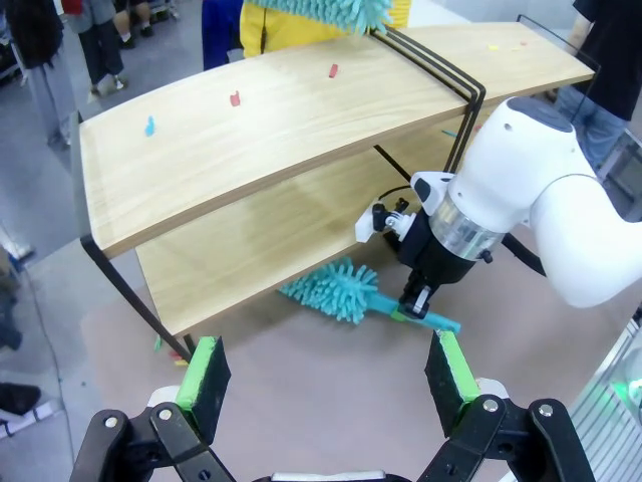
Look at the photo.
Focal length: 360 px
Q: Is the point at column 421, row 378 out past 1100mm from the camera?
A: no
Q: Estimate the true distance between the point at column 421, row 378 and the point at column 573, row 390. (in millimeters) Digits only.
A: 303
Q: What's the camera's distance to the point at column 631, row 188? (in millimeters) Digits only.
A: 1589
Q: Relative to the point at column 136, row 308, how far back does the point at column 296, row 192 sit? (in millimeters) Digits only.
A: 206
Q: what depth is the point at column 220, row 83 at
(in millimeters) Digits only.
A: 381
Q: Compute the norm of the vector from the point at column 631, row 188 to the point at column 136, row 308. (in millimeters) Digits only.
A: 2445
Q: Checking: how far is the point at column 573, row 390 from my camera right now? (in millimeters) Digits only.
A: 509
Q: What's the range from the camera to the point at column 317, row 449? (in millimeters) Digits only.
A: 475
